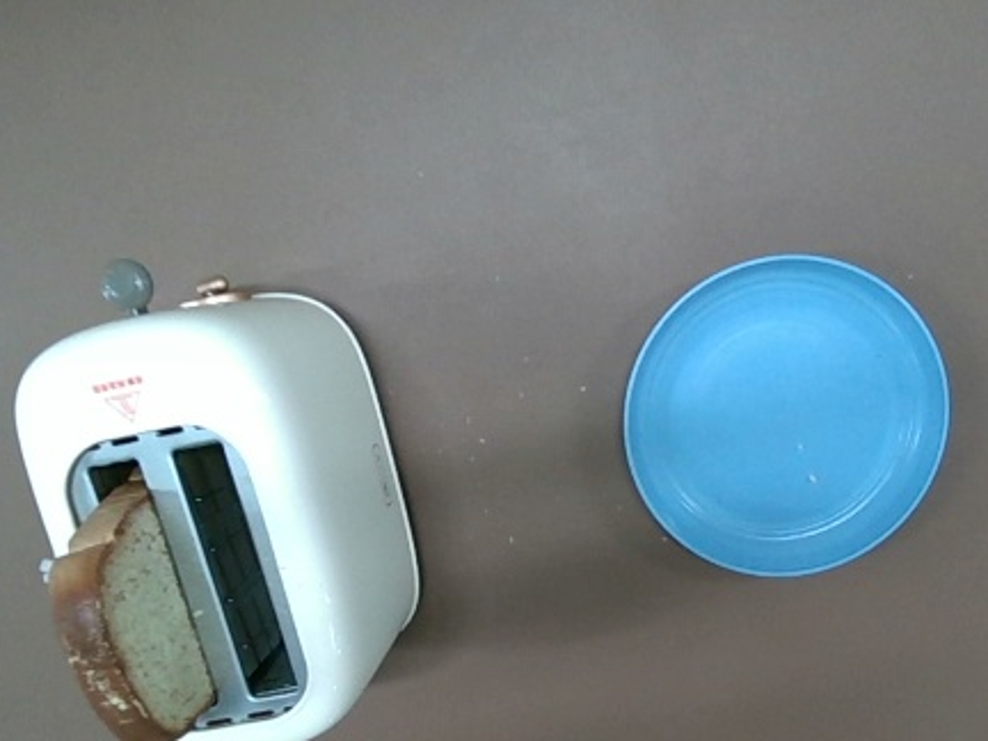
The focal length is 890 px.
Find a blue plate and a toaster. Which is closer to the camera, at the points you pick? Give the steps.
Blue plate: pixel (785, 399), depth ≈ 55.1 cm
Toaster: pixel (236, 394), depth ≈ 40.1 cm
Depths: 40.1 < 55.1
Answer: toaster
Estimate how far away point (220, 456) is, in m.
0.433
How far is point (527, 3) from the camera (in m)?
0.503
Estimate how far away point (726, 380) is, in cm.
54.8
